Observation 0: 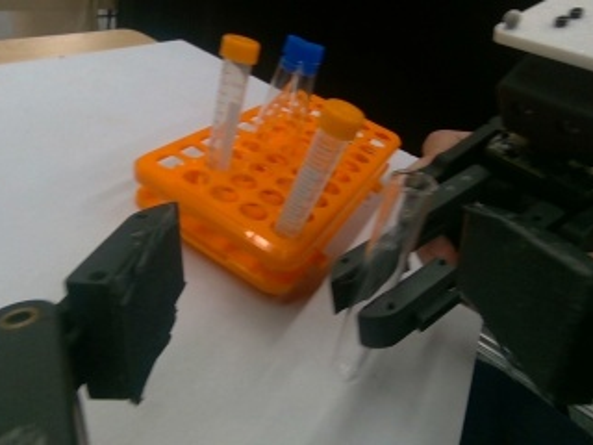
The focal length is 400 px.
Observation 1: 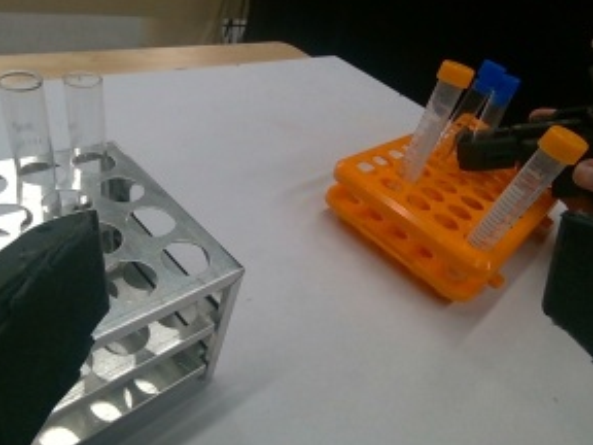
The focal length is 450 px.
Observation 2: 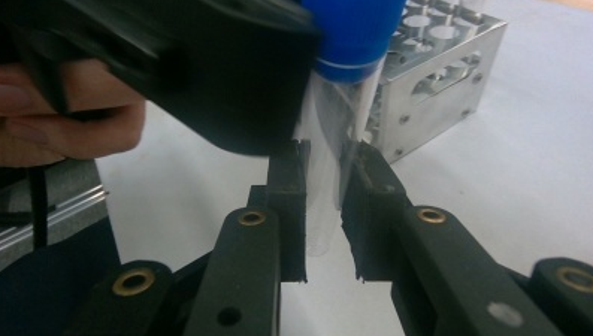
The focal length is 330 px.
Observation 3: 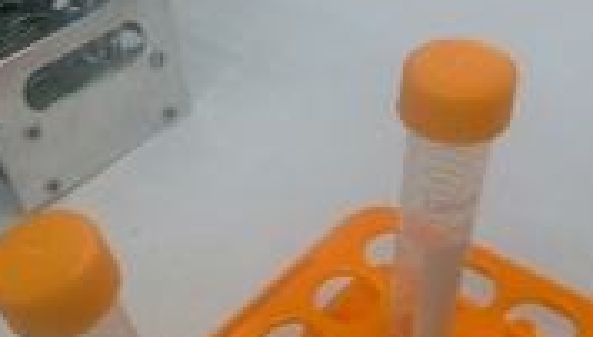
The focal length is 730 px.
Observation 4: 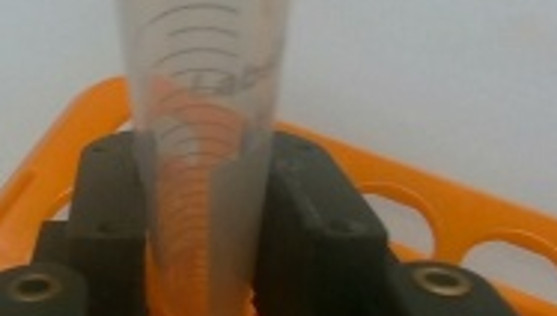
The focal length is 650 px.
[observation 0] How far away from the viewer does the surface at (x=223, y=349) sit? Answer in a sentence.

From the lens, the surface at (x=223, y=349) is about 22.3 cm away.

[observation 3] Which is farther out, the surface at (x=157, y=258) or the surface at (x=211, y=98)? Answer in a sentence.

Of the surface at (x=157, y=258) and the surface at (x=211, y=98), the more distant from the viewpoint is the surface at (x=211, y=98).

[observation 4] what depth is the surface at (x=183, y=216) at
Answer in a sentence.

The camera's distance to the surface at (x=183, y=216) comes out to 7.9 cm.

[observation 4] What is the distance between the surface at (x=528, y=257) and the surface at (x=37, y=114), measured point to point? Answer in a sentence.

In the real scene, the surface at (x=528, y=257) and the surface at (x=37, y=114) are separated by 13.9 cm, point to point.

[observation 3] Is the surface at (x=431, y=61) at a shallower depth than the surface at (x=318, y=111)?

yep

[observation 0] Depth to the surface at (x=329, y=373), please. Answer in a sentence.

Seen from the camera, the surface at (x=329, y=373) lies at a depth of 23.2 cm.

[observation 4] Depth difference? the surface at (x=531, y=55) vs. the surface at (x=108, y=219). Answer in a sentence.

From the camera, the surface at (x=531, y=55) is more distant than the surface at (x=108, y=219) by 14.4 cm.

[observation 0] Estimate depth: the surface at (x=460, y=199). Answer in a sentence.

The range from the camera to the surface at (x=460, y=199) is 18.6 cm.

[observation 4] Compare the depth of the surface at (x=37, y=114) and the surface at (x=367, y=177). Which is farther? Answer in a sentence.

Given the surface at (x=37, y=114) and the surface at (x=367, y=177), the farther one from the lens is the surface at (x=37, y=114).

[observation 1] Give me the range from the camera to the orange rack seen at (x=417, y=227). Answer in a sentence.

The orange rack seen at (x=417, y=227) lies at roughly 28.7 cm from the camera.

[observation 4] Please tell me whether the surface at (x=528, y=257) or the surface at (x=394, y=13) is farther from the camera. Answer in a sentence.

Comparing how far the surface at (x=528, y=257) and the surface at (x=394, y=13) are from the camera, the farther is the surface at (x=394, y=13).

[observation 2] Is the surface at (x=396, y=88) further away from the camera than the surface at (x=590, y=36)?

nope

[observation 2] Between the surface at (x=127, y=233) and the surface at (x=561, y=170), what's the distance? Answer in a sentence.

From the surface at (x=127, y=233) to the surface at (x=561, y=170) it is 29.9 cm.

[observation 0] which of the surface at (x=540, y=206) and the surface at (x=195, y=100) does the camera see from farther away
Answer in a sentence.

Depth comparison of the surface at (x=540, y=206) and the surface at (x=195, y=100): the farther is the surface at (x=195, y=100).

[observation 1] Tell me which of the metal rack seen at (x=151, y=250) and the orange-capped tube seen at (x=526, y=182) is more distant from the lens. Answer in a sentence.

Looking at the metal rack seen at (x=151, y=250) and the orange-capped tube seen at (x=526, y=182), the one further back is the orange-capped tube.

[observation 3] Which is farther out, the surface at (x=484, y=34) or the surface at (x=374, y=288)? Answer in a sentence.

Depth comparison of the surface at (x=484, y=34) and the surface at (x=374, y=288): the farther is the surface at (x=484, y=34).

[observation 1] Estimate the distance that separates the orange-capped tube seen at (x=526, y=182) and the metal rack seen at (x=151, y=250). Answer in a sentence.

From the orange-capped tube seen at (x=526, y=182) to the metal rack seen at (x=151, y=250) it is 20.4 cm.

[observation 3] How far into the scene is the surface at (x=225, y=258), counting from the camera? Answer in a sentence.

The range from the camera to the surface at (x=225, y=258) is 28.9 cm.

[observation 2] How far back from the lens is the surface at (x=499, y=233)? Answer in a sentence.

From the lens, the surface at (x=499, y=233) is about 19.0 cm away.

